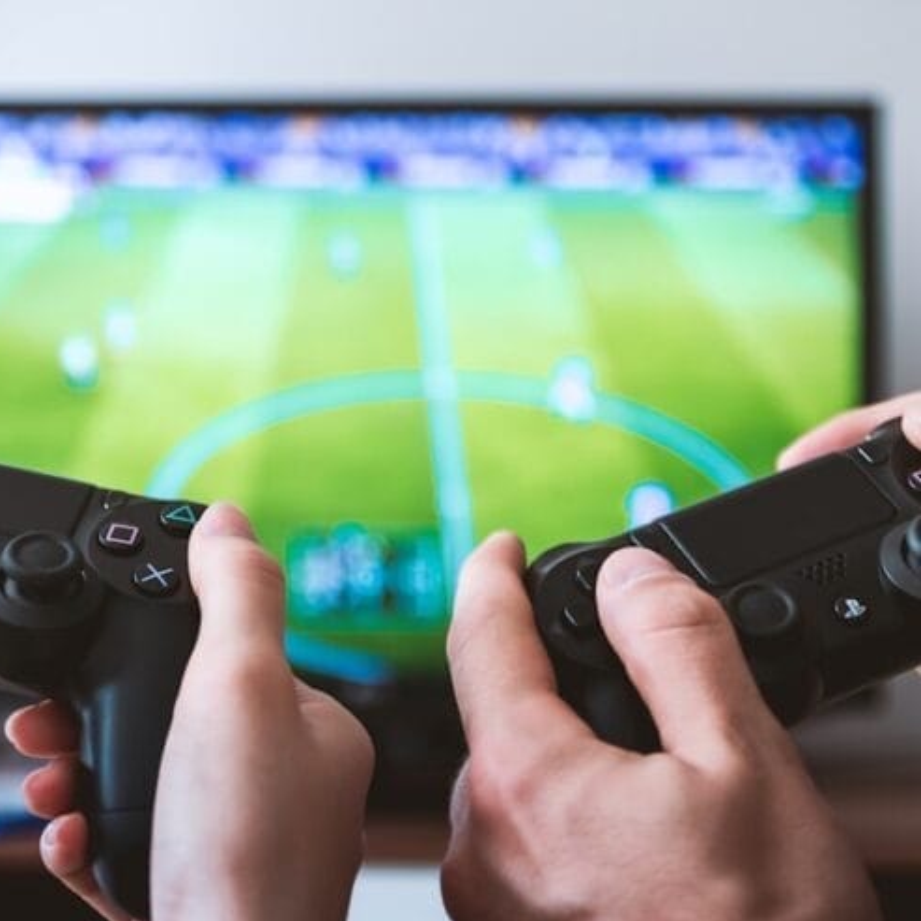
Determine whether the controller touchpad at pixel (779, 520) is located at a distance greater than 0.3 m from the camera. (yes/no)
yes
Estimate depth: the controller analog stick at pixel (42, 566).
~0.55 m
Guess how far the spot at (215, 839) is from the lens.
~0.49 m
Along the viewing direction, how far away is the spot at (141, 716)?
~0.53 m
